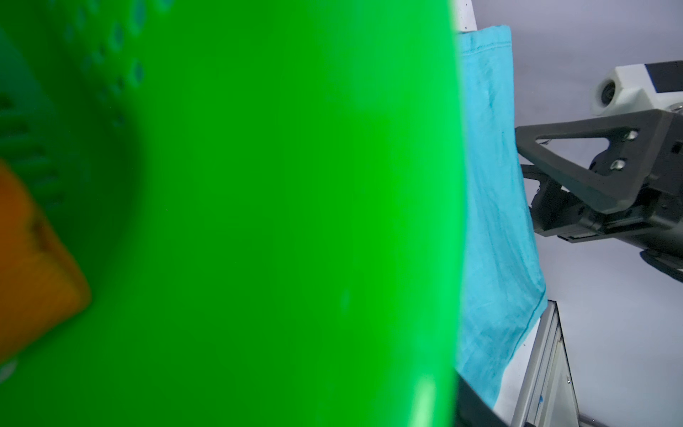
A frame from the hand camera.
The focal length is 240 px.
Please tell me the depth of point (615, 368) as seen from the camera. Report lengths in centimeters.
41.0 centimeters

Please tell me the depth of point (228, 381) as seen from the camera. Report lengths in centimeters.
13.3 centimeters

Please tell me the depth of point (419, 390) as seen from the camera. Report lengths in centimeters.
8.5 centimeters

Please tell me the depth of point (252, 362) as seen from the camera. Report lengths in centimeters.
7.5 centimeters

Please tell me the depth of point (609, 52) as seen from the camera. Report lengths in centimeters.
25.7 centimeters

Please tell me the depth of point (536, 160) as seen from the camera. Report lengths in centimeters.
16.8 centimeters

